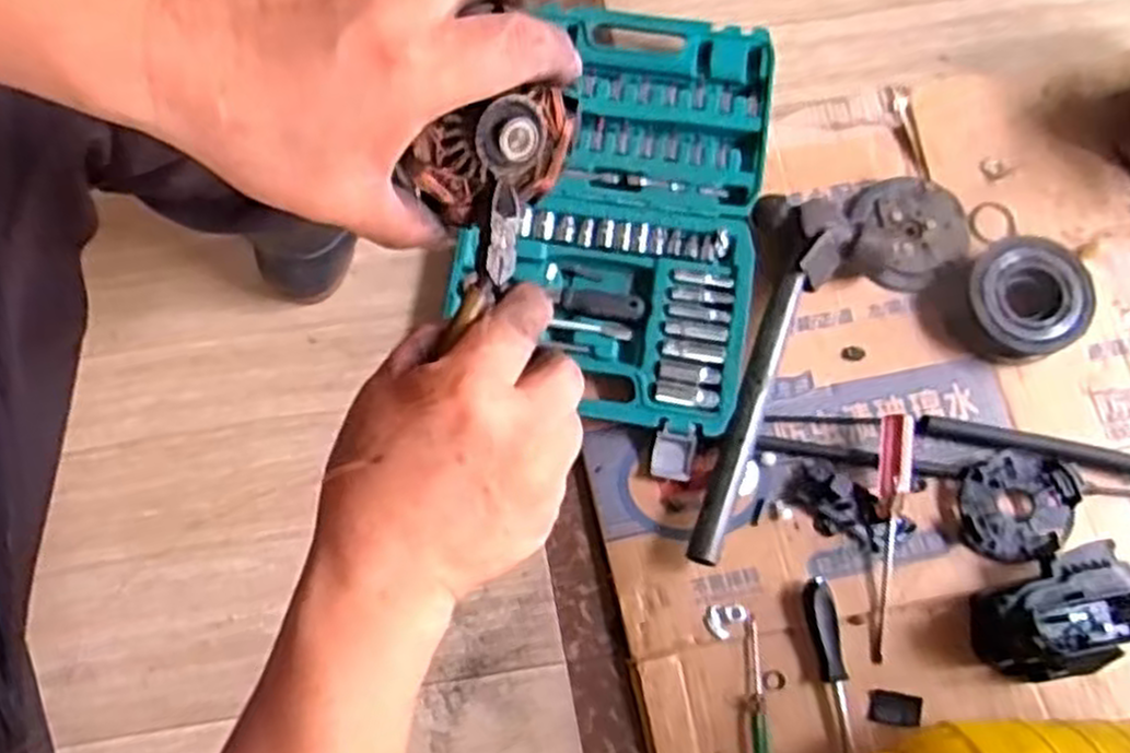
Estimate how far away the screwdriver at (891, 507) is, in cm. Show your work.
Edges: (899, 413), (882, 661)
Real size across the line of sight ≈ 20.2 cm
Size in the image = √((899 - 882)² + (661 - 413)²) = 249 px
Focal length ≈ 850 px
Depth = focal length · real size / size in the image = 850 · 20.2 / 249 = 69.0 cm
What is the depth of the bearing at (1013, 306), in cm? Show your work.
Edges: (955, 306), (1096, 306)
Real size across the line of sight ≈ 12.0 cm
Size in the image = 1096 - 955 = 141 px
Depth = focal length · real size / size in the image = 850 · 12.0 / 141 = 72.3 cm
